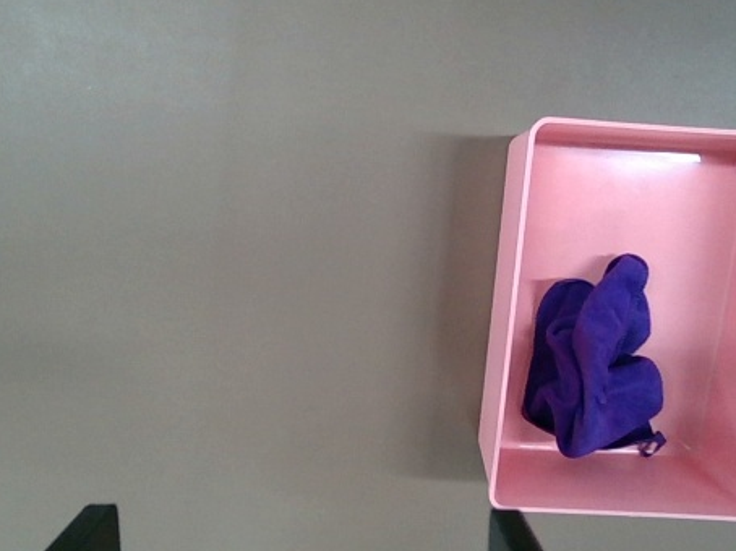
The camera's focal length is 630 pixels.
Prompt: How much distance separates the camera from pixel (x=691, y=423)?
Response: About 62.0 centimeters

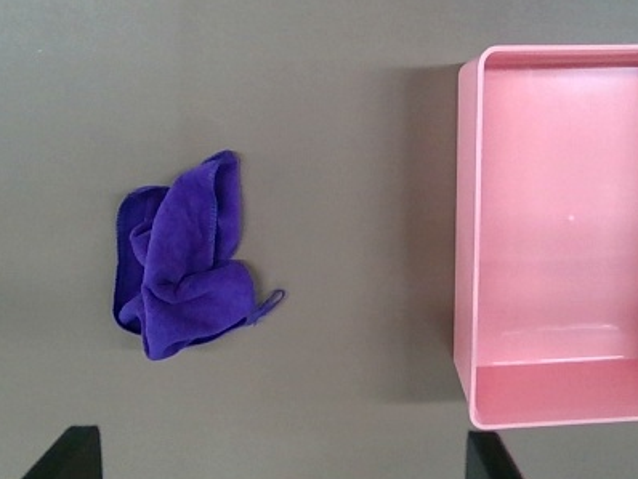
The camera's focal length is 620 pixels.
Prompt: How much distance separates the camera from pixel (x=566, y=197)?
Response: About 59.0 centimeters

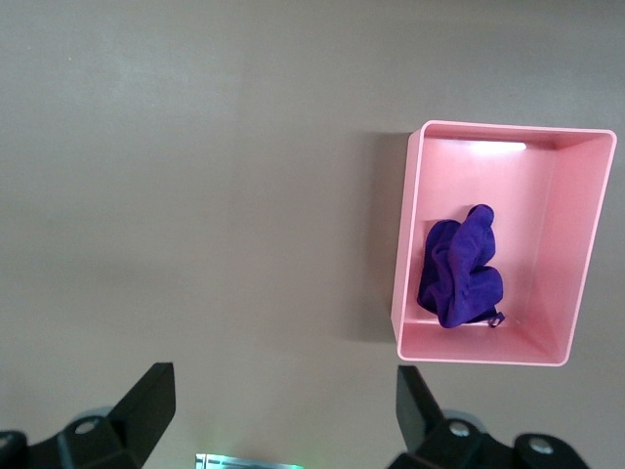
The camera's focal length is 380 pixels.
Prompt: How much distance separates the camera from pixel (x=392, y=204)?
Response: About 57.8 centimeters

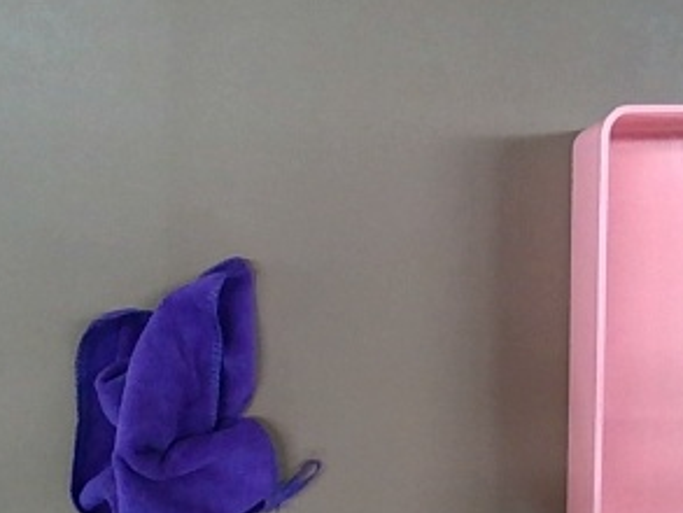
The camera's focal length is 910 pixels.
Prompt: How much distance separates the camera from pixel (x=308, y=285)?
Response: About 58.6 centimeters

